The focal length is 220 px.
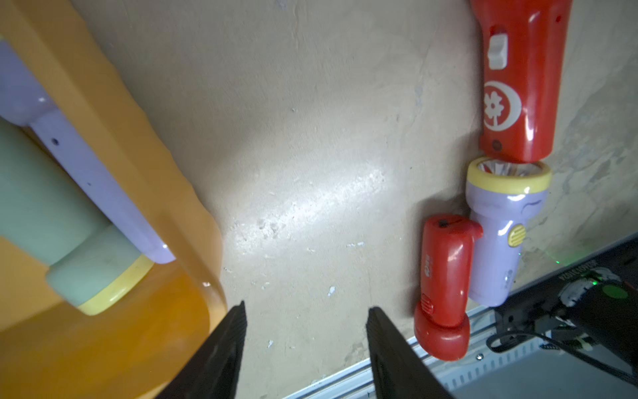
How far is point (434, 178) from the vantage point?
17.8 cm

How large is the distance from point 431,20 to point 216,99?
14.1 centimetres

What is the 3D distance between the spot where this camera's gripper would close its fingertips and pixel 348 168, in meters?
0.101

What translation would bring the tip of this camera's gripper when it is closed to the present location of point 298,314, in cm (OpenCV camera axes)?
(-1.0, 5.2, 11.0)

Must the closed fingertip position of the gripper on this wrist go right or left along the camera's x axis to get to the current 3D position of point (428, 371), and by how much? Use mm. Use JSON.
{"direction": "right", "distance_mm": 33}

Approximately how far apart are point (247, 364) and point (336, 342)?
3.51 inches

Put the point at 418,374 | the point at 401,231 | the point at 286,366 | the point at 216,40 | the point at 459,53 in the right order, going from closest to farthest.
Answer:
the point at 418,374 → the point at 216,40 → the point at 459,53 → the point at 401,231 → the point at 286,366

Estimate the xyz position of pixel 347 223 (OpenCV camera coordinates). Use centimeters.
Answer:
(3.0, 2.2, 18.0)

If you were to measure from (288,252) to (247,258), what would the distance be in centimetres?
3.2

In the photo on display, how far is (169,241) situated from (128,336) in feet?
0.406

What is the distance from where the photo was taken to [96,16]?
11.4 centimetres

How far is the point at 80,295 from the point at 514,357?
454mm

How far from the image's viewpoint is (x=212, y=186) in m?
0.153

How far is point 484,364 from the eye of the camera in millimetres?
286

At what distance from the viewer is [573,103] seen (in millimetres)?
174

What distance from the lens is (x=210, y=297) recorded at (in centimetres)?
10.0

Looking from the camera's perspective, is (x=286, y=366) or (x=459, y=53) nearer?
(x=459, y=53)

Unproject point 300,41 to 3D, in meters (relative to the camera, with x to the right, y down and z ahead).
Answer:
(-0.005, -0.085, 0.132)

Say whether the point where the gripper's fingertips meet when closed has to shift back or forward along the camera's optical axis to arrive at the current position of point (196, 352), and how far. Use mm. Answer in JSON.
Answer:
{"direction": "back", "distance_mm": 26}

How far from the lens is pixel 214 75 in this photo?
13.1 centimetres

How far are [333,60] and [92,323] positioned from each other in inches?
9.67

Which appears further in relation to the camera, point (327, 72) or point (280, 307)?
point (280, 307)

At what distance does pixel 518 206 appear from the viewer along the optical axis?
0.155 m

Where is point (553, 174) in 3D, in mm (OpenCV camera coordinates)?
(214, -16, 196)

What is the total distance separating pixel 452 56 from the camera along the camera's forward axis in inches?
5.82

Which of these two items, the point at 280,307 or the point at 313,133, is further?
the point at 280,307

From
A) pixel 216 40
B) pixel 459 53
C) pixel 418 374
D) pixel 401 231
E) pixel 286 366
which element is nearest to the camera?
pixel 418 374
